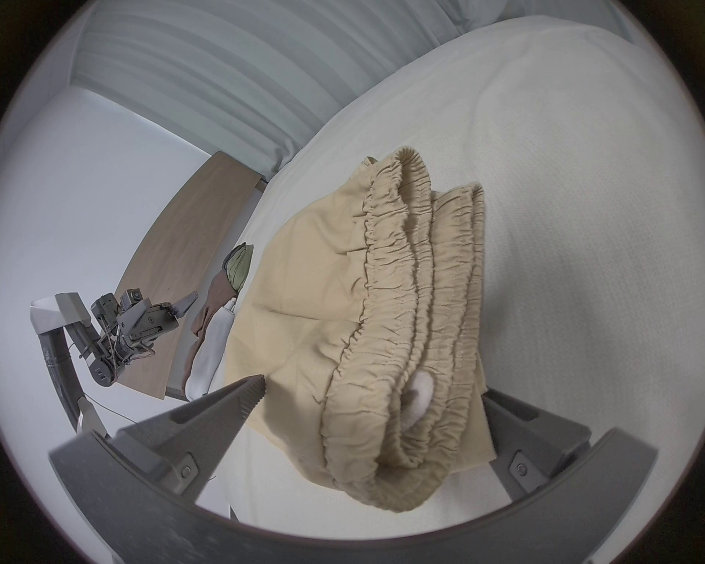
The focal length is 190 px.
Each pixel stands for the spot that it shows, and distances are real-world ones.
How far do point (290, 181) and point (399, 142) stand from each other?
1.734ft

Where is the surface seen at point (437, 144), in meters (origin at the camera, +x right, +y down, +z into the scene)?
(0.078, -0.125, 0.141)

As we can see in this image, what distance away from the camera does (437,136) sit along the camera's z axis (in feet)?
0.473

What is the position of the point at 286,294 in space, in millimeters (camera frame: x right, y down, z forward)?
(-54, 10, 155)

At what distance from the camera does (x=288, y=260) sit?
0.550 feet

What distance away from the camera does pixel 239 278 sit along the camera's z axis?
46.9cm

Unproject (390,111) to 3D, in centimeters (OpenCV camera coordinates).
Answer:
(7.4, -32.8, 28.5)

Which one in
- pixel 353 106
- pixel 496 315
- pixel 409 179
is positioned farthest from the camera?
pixel 353 106

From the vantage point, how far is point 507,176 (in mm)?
85

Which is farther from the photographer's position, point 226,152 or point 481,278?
point 226,152

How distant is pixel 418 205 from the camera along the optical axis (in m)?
0.091

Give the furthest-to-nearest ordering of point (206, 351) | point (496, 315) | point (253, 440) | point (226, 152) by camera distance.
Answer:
point (226, 152), point (206, 351), point (253, 440), point (496, 315)

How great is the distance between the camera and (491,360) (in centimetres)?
6.6

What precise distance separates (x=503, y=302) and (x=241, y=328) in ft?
0.630

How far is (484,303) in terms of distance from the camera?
77mm

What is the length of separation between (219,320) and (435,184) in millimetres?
503

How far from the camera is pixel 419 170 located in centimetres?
9.4

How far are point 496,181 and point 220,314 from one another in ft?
1.783

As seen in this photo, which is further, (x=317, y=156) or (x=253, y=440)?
(x=317, y=156)

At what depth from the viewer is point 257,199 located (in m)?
1.190

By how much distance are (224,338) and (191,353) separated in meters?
0.218

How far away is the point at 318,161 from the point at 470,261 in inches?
20.05

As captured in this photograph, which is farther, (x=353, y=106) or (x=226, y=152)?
(x=226, y=152)
